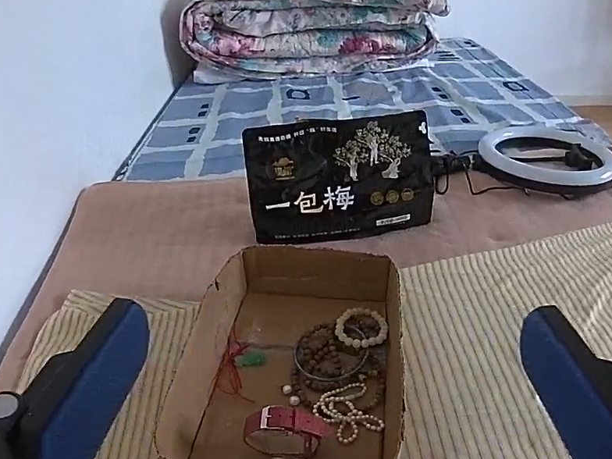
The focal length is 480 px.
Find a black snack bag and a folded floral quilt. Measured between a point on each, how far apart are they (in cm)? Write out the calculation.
Black snack bag: pixel (340, 172), depth ~ 60.4 cm
Folded floral quilt: pixel (311, 8), depth ~ 125.7 cm
Difference in the image plane ~ 44.9 cm
Depth difference = 125.7 - 60.4 = 65.3 cm
Total distance = sqrt(difference in the image plane**2 + depth difference**2) = sqrt(44.9**2 + 65.3**2) = 79.2 cm
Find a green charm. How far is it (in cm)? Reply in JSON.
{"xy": [251, 359], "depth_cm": 43.0}
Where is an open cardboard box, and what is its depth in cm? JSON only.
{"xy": [203, 359], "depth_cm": 39.3}
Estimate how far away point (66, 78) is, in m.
0.668
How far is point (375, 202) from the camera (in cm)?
61.3
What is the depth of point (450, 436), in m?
0.350
